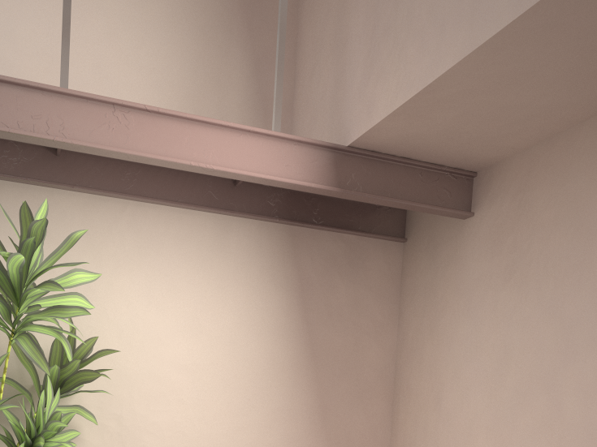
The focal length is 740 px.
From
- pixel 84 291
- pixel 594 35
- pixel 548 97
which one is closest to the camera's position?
pixel 594 35

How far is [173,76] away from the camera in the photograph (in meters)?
4.21

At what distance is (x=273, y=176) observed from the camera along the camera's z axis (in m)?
3.39

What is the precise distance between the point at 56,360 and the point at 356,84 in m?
1.80

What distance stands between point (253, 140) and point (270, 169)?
14cm

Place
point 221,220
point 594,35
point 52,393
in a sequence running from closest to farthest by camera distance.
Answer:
point 594,35 → point 52,393 → point 221,220

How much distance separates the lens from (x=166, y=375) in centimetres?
378

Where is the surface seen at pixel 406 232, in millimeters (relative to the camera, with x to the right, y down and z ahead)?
(617, 49, 4366)

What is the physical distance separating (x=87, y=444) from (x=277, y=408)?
1.01 meters

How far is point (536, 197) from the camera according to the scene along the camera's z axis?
325 cm

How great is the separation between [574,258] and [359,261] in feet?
5.01

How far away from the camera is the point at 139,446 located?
365 cm

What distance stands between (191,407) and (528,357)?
1.74 m

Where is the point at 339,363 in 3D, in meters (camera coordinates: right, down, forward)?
(0.23, 0.76, 4.11)

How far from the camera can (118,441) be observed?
143 inches

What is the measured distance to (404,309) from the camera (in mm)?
4224

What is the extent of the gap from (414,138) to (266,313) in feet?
4.06

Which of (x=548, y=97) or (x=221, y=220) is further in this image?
(x=221, y=220)

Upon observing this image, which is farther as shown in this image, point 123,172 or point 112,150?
point 123,172

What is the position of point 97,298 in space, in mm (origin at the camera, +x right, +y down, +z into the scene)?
(-994, 368, 3749)

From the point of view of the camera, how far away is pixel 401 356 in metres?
4.17

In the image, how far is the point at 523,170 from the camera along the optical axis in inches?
133

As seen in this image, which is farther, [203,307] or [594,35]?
[203,307]
